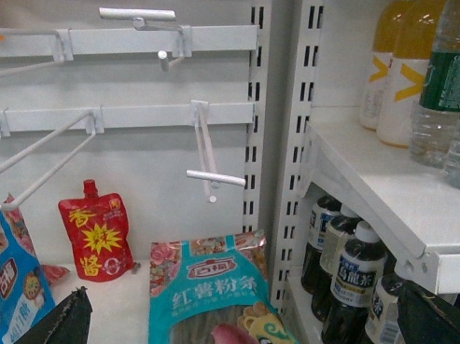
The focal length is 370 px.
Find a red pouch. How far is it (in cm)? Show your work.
Pixel: (97, 224)
Opposite edges: (69, 238), (127, 221)
Apparent size = √((127 - 69)² + (238 - 221)²) = 60 px
Real size ≈ 9.4 cm
Distance from the camera = focal length · real size / apparent size = 370 · 9.4 / 60 = 58.0 cm
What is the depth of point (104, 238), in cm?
59.6
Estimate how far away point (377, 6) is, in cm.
49.8
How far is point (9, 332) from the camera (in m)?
0.36
